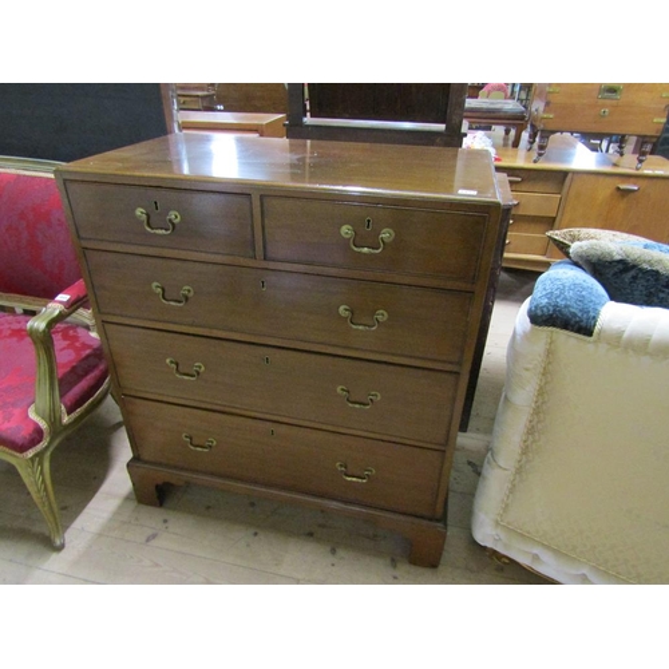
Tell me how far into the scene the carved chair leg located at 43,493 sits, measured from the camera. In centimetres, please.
It's roughly 167.0 cm from the lens.
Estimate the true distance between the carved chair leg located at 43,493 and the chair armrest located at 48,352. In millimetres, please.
My estimate is 395 mm.
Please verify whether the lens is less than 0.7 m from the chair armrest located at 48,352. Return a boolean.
false
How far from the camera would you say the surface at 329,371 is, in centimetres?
I'd say 147.5 cm.
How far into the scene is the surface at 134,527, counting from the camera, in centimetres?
About 183.1 cm from the camera.
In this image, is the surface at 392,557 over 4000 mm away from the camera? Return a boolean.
false
